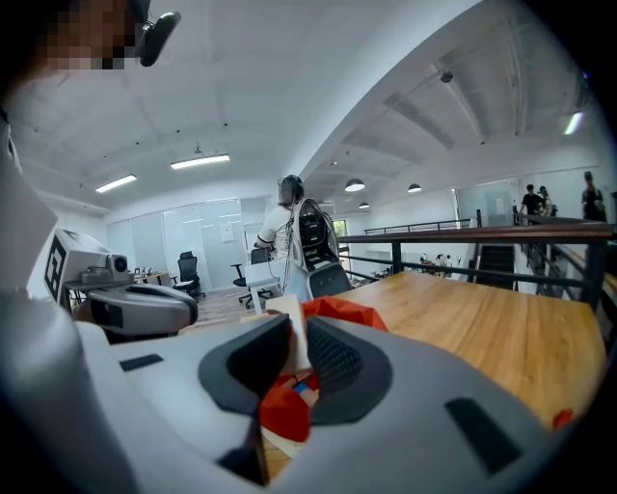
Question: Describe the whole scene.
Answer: A grey gripper with dark ribbed pads is held over a table, with red and pale items between and behind its jaws. Beyond it is a bright white room with office chairs, glass panels and robotic-looking equipment. On the right, a few people stand in the distance past a dark railing and a staircase.

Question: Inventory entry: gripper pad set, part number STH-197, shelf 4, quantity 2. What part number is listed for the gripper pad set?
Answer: STH-197

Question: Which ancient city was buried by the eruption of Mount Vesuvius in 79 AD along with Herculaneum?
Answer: The Roman city of Pompeii was buried in that eruption.

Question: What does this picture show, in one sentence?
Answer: It shows a wide-angle view past a robotic gripper at a wooden table in a bright, open office with a high white ceiling.

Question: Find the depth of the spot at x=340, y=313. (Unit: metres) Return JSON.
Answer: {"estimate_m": 0.20}

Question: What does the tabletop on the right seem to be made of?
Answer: Light brown wood

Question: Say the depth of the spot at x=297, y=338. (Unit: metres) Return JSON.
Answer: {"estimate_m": 0.10}

